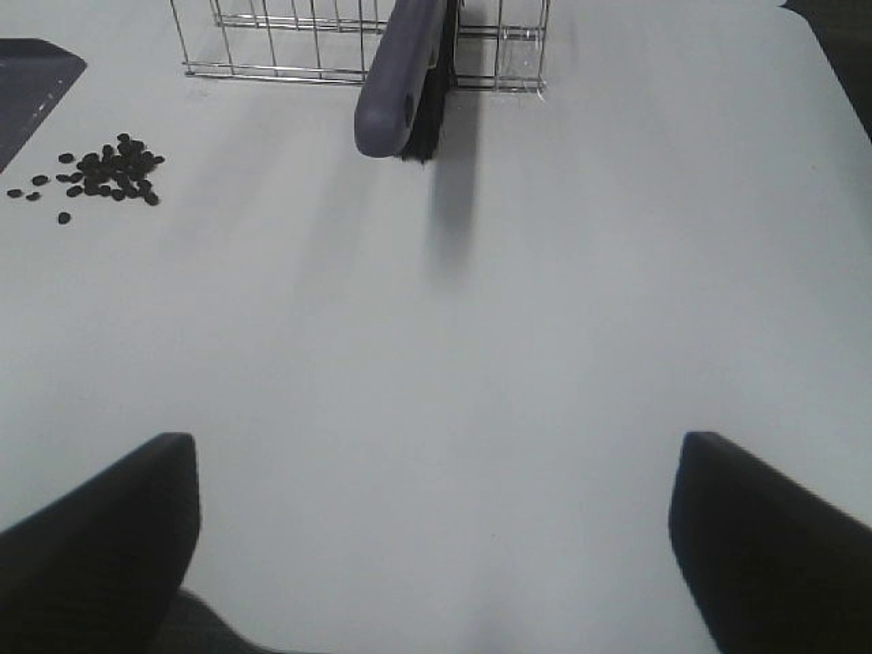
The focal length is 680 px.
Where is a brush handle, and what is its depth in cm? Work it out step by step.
Location: (388, 98)
Edge pixels: (372, 65), (423, 84)
Size in pixels = sqrt((423 - 372)**2 + (84 - 65)**2) = 54 px
Actual size ~ 2.9 cm
Depth = focal length * actual size / size in pixels = 680 * 2.9 / 54 = 36.5 cm
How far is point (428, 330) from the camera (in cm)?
41.3
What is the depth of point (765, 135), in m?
0.536
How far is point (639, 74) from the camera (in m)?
0.585
